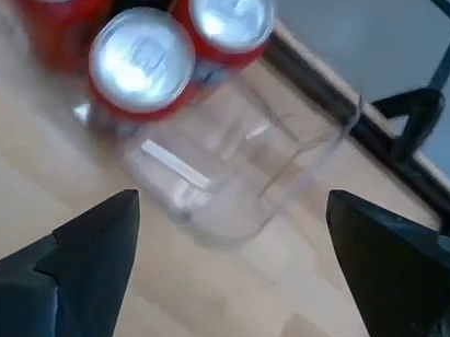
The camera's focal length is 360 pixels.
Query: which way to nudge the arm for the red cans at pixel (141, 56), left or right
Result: left
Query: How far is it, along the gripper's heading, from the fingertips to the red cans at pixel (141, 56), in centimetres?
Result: 10.4
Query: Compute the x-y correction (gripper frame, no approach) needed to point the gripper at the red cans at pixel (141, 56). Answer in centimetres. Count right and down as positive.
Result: (-4.1, -3.2)
